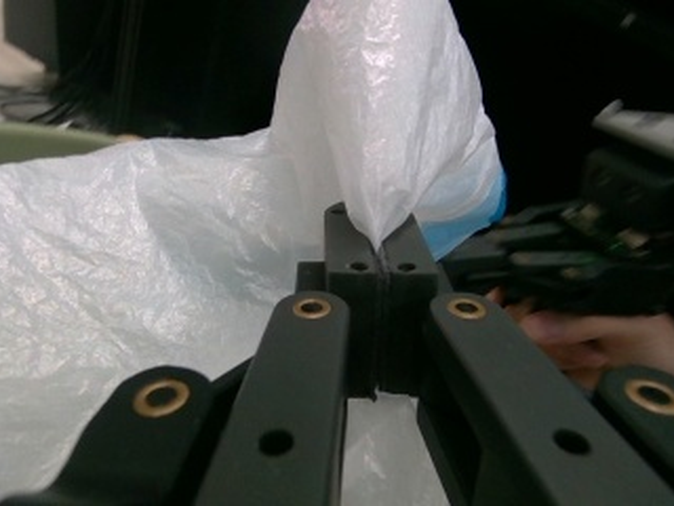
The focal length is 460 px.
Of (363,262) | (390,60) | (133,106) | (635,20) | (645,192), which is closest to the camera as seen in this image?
(363,262)

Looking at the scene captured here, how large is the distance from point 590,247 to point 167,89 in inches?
62.07

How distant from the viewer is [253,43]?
1.354 m

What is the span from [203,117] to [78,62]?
51.2cm

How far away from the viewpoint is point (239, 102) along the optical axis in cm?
146.0

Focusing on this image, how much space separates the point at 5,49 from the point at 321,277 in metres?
2.554

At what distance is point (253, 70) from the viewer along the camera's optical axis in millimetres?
1391

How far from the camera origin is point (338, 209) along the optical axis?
0.127m

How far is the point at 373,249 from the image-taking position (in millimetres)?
100

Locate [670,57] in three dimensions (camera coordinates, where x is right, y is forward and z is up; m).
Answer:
(0.674, 0.915, 0.394)

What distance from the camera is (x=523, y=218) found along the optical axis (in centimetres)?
24.8

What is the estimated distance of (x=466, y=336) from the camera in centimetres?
7.1

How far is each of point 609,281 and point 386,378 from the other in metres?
0.164

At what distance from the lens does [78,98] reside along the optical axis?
1744mm

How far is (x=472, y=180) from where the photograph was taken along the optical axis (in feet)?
0.522

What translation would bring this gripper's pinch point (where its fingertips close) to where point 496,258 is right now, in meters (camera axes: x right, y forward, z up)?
(0.068, 0.101, -0.007)

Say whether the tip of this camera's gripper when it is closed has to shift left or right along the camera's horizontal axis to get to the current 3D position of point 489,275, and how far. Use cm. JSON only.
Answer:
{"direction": "right", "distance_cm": 6.6}

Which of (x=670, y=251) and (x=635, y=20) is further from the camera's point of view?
(x=635, y=20)

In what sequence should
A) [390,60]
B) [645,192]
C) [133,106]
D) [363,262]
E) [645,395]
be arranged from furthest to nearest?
1. [133,106]
2. [645,192]
3. [390,60]
4. [363,262]
5. [645,395]

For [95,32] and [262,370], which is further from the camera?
[95,32]

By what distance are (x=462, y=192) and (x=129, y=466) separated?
0.443ft

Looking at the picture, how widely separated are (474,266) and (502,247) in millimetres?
20

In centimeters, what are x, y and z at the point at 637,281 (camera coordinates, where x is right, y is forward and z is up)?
(13.9, 21.1, -1.3)

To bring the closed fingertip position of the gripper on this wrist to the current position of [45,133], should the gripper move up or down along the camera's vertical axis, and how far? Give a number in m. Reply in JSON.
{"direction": "up", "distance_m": 0.050}

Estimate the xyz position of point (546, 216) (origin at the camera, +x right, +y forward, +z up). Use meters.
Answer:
(0.114, 0.248, 0.020)

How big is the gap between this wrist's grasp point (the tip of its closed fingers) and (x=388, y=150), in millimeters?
22

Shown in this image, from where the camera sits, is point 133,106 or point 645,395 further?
point 133,106
